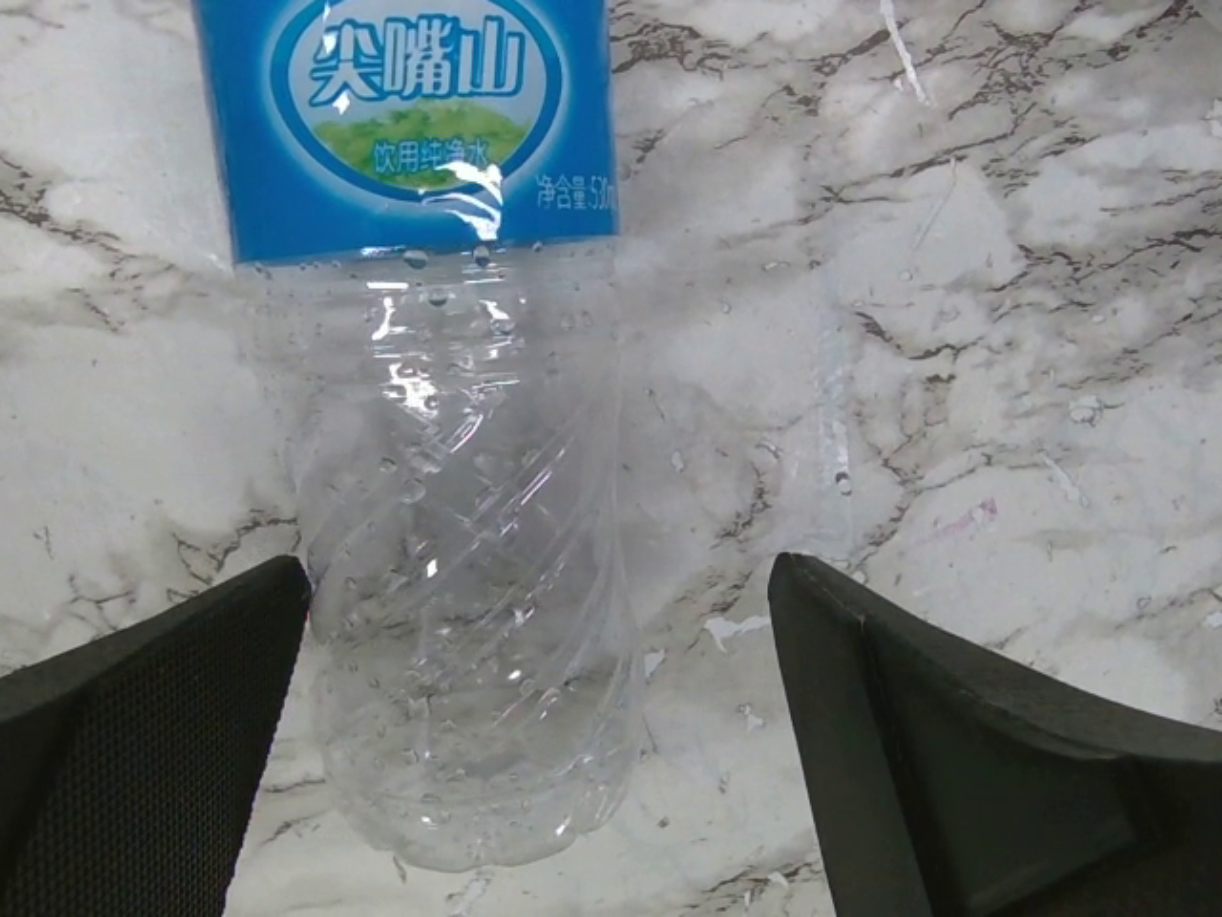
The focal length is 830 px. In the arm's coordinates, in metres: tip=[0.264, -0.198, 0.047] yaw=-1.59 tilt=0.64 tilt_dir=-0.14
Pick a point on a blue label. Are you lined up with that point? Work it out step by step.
Blue label: at (419, 115)
Where the gripper would land if lowered vertically: (526, 513)
Error right in the picture ≈ -0.016 m
Error up in the picture ≈ 0.073 m
Picture right, in the arm's axes = (cos(yaw), sin(yaw)) = (cos(-1.59), sin(-1.59)) = (-0.019, -1.000)
Picture up, in the arm's axes = (-sin(yaw), cos(yaw)) = (1.000, -0.019)
Move = error right × picture right + error up × picture up = -0.016 × (-0.019, -1.000) + 0.073 × (1.000, -0.019) = (0.073, 0.015) m
Target = tip + move = (0.264, -0.198) + (0.073, 0.015) = (0.337, -0.183) m
Distance to move = √(0.073² + 0.015²) = 0.075 m
Lined up (within 0.02 m)? 0.075 ≥ 0.02, so no
